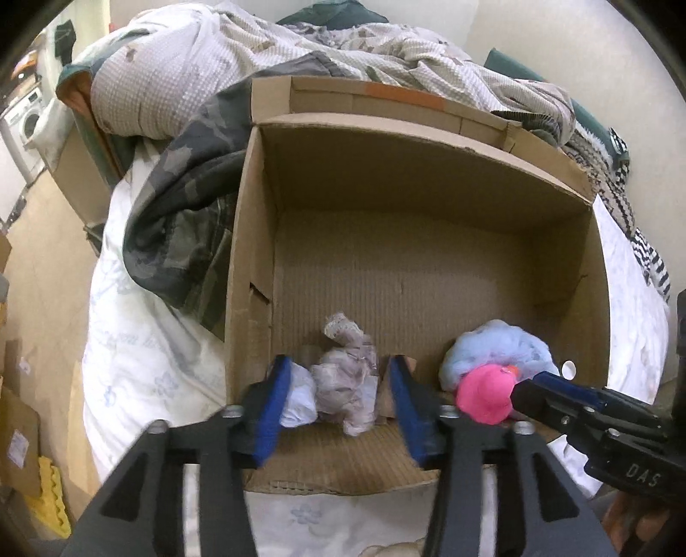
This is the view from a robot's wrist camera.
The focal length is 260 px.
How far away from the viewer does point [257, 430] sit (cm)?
It's about 7.3cm away.
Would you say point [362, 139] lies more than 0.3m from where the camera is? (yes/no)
no
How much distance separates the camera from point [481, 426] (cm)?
Roughly 6.9cm from the viewpoint.
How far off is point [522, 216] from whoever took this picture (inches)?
Roughly 7.7in.
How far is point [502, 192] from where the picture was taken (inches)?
Roughly 6.5in from the viewpoint.
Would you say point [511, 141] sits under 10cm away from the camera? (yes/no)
no
